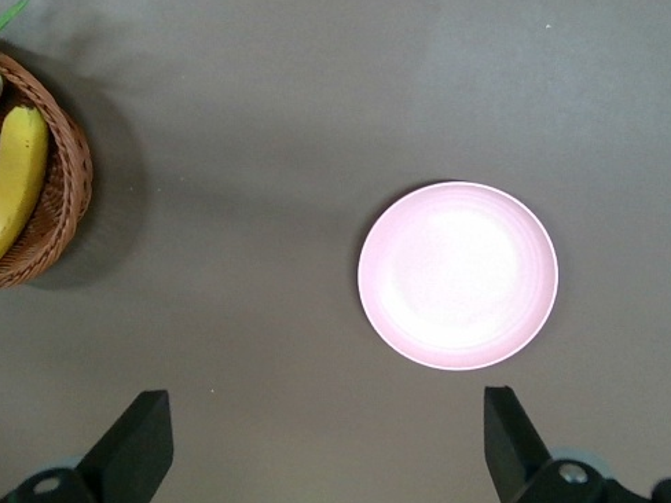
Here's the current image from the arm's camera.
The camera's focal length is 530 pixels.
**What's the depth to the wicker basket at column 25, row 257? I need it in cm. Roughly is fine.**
The depth is 54 cm.

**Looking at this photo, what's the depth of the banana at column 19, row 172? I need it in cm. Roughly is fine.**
That's 51 cm.

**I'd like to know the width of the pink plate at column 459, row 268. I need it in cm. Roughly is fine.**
Looks like 20 cm.

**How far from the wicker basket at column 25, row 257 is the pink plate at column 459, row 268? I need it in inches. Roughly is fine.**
The distance is about 18 in.

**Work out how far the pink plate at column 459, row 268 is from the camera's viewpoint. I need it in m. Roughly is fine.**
Around 0.54 m.

